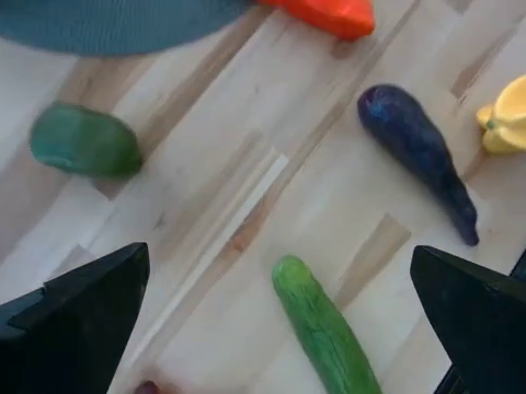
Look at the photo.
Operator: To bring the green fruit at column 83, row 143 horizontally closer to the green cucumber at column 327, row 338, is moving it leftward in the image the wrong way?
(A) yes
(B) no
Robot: A
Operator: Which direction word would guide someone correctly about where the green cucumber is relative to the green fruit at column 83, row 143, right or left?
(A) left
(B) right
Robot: B
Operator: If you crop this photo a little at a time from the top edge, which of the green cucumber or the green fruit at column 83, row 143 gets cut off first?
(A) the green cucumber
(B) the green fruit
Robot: B
